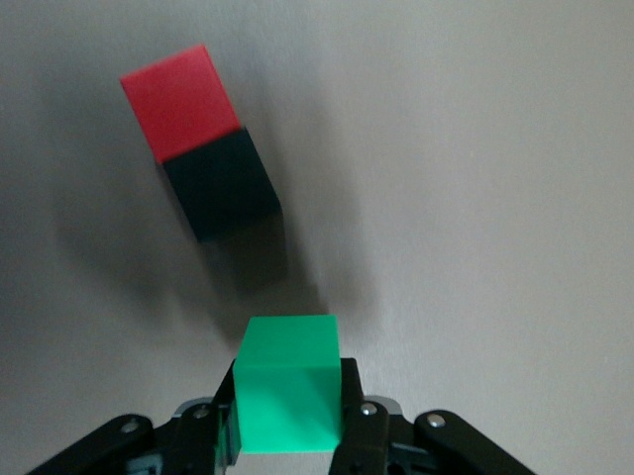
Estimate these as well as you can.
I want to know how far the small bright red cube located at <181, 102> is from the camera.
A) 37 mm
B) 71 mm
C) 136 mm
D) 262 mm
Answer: C)
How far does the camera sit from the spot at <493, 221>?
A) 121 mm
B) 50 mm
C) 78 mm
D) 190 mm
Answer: D)
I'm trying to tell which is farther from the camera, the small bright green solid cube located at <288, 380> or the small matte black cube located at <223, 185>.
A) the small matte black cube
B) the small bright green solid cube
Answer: A)
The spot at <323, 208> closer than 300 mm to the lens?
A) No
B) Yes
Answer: B)
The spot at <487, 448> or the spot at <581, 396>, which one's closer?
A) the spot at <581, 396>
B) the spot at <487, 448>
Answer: B)
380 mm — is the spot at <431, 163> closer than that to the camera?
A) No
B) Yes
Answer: B)
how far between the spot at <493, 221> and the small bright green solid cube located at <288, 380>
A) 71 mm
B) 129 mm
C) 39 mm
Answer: B)
